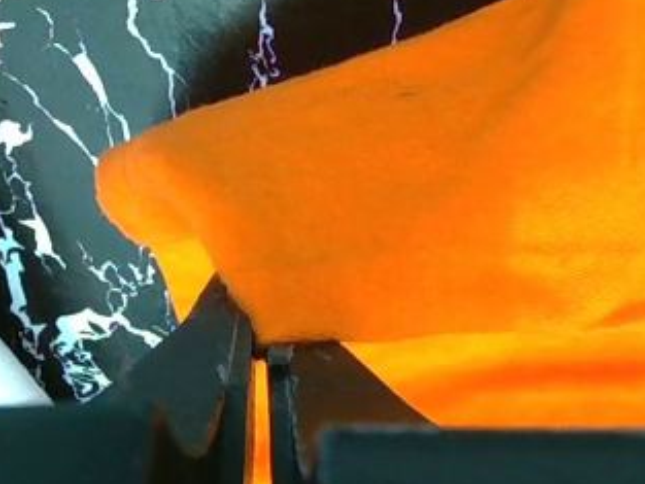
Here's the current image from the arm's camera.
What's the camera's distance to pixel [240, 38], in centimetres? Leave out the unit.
22.3
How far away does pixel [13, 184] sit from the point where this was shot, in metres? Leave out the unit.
0.266
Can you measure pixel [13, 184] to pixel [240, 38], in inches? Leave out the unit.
3.9
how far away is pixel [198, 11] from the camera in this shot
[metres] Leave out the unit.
0.220
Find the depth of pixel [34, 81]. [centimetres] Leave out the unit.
24.2
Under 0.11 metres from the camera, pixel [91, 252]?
no
